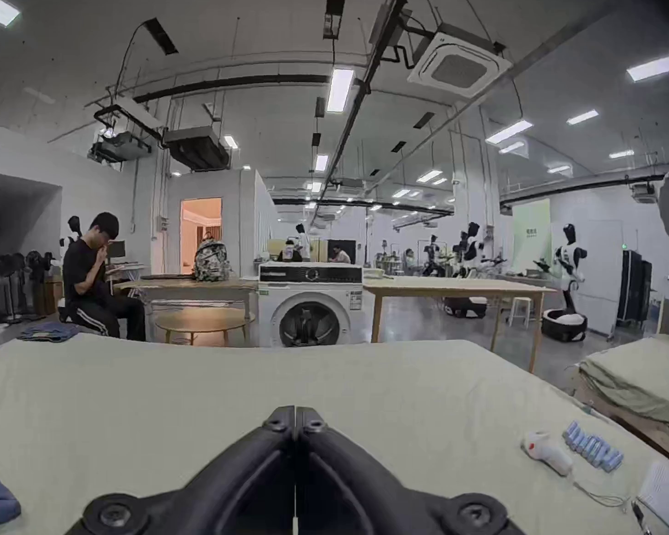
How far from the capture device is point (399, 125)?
7.589 m

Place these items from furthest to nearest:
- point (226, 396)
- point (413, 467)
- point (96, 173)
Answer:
1. point (96, 173)
2. point (226, 396)
3. point (413, 467)

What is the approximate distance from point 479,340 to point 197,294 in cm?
315.6

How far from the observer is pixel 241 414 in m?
0.465

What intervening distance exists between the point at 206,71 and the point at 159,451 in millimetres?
5561

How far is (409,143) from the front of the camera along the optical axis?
856.0 centimetres

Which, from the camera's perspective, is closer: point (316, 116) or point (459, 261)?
point (459, 261)

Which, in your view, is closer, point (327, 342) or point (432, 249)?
point (327, 342)

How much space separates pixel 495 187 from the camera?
6027mm

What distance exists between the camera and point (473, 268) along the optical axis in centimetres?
396.5

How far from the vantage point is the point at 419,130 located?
773.0 cm

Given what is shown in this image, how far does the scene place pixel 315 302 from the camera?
1452mm

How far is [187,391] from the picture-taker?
0.520m

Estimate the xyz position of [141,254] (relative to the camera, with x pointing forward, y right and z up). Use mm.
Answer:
(4917, -4444, 420)

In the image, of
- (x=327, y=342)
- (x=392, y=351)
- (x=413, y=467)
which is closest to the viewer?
(x=413, y=467)

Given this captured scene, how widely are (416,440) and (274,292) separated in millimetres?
1123

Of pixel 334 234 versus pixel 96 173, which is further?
pixel 334 234

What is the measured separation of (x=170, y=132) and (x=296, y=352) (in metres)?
5.685

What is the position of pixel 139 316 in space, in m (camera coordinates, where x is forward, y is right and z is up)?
(1.729, -1.622, -0.386)

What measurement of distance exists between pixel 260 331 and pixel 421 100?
23.789ft

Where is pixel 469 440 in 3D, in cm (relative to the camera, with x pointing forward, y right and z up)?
(39.8, 28.3, -32.7)

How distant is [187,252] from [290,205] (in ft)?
12.003

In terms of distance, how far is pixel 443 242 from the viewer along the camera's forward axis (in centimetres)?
690.5
